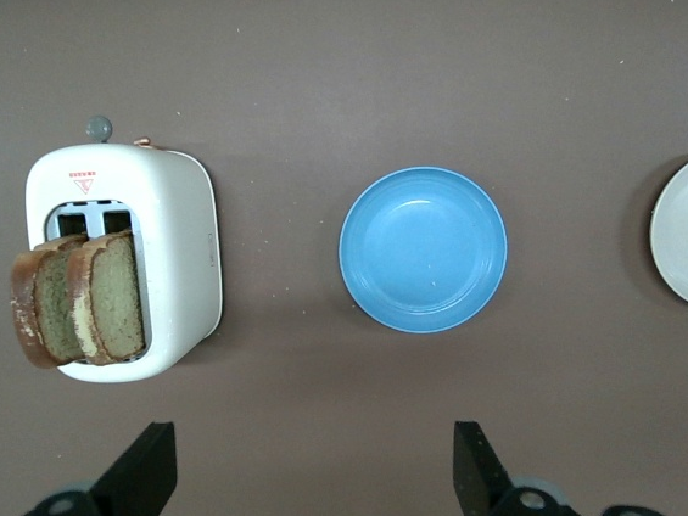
Input: Where along the depth axis is the surface at x=246, y=379, counting from the camera? Report lengths in inches. Roughly is fine. Number only.
Output: 24
Input: What depth does the camera see the surface at x=617, y=368 at? Report lengths in inches. Roughly is fine. Number only.
Output: 23
Input: Say whether the blue plate near x=423, y=248 sits closer to the lens than the white toaster near x=178, y=261 does. Answer yes or no.
Output: no
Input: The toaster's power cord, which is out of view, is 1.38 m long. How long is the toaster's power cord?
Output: 1.38 m
Input: Checking: how far is the surface at x=264, y=167 from my camera right now? Report lengths in inches. Roughly is fine. Number only.
Output: 22
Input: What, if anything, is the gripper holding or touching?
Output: The gripper isn't holding or touching anything.
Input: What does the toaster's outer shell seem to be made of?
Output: It seems to be made of smooth, hard plastic.
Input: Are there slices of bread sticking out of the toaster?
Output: Yes, two slices
